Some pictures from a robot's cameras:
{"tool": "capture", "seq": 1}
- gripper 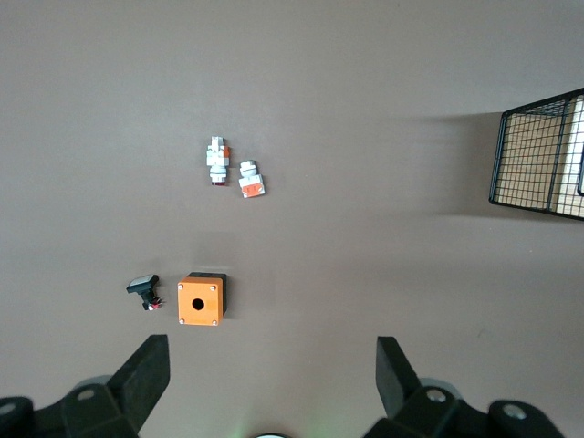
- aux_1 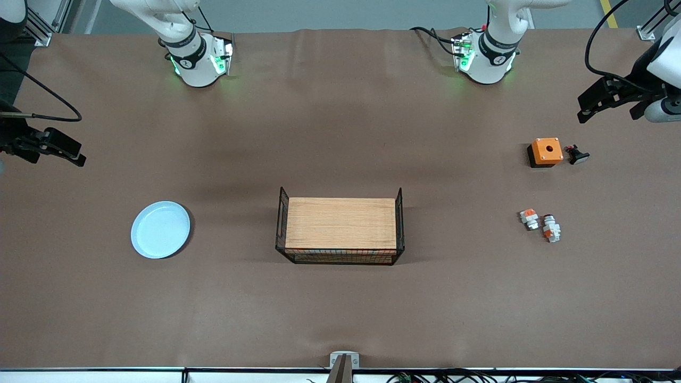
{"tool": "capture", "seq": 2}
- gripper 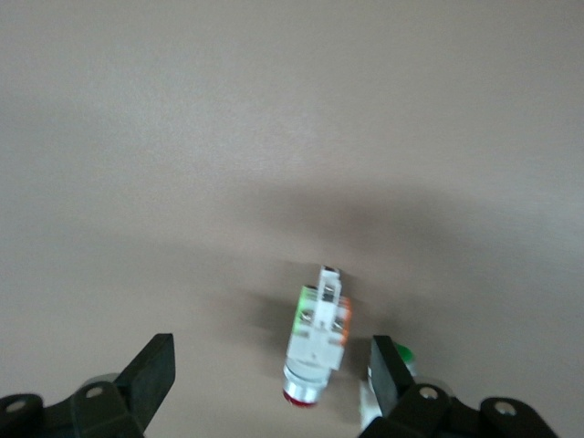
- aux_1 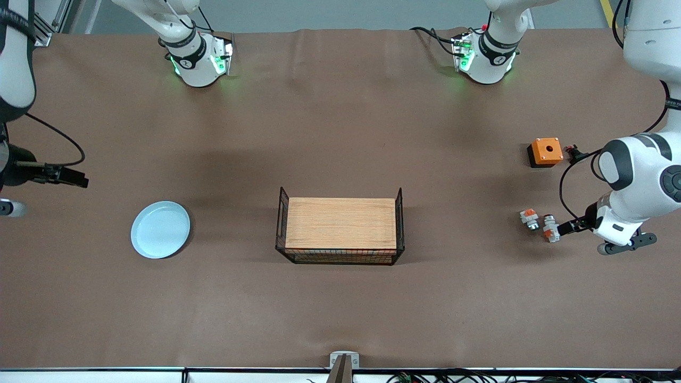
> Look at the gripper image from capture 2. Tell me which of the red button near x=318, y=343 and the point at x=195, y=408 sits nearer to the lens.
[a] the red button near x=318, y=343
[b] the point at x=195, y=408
a
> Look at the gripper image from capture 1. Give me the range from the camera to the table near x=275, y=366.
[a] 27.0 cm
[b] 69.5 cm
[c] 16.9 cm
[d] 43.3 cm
b
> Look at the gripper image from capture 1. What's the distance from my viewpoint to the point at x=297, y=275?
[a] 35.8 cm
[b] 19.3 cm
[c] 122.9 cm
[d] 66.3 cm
d
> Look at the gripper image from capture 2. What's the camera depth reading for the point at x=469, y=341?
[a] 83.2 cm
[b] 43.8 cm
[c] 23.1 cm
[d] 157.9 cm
c
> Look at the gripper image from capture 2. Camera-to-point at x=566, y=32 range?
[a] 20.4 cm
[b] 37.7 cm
a
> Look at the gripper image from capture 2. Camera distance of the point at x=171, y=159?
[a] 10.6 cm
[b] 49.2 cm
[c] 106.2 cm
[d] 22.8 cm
d
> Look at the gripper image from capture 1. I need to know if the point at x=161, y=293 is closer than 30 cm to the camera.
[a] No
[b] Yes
a
